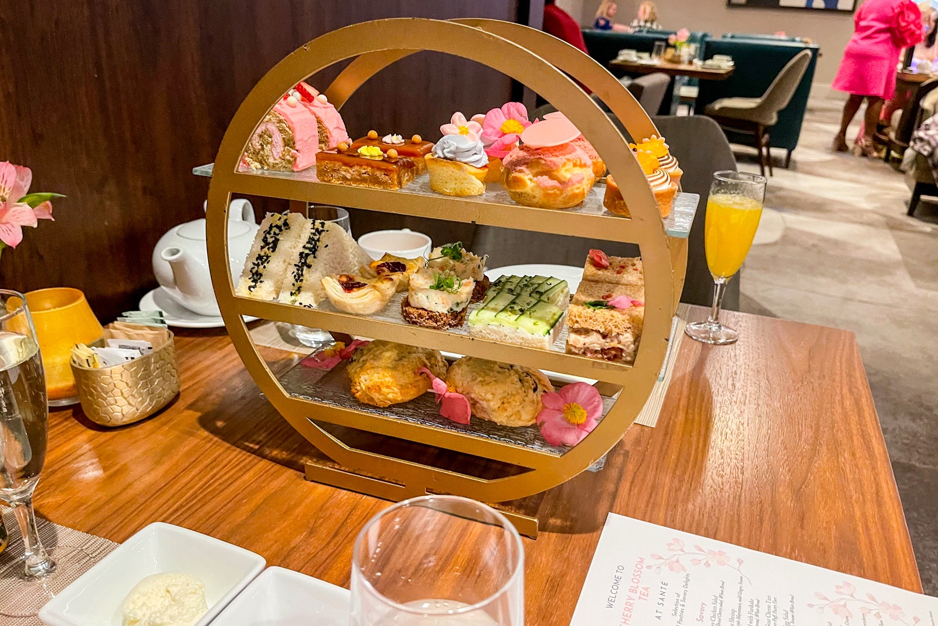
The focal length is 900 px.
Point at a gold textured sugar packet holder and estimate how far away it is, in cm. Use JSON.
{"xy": [129, 378], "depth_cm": 80.2}
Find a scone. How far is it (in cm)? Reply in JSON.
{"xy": [499, 389], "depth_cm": 73.6}
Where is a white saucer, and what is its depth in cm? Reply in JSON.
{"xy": [181, 311], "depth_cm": 100.1}
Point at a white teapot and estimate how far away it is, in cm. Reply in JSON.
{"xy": [194, 258], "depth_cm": 94.1}
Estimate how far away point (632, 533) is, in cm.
71.0
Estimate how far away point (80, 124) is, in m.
0.907
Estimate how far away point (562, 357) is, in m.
0.674
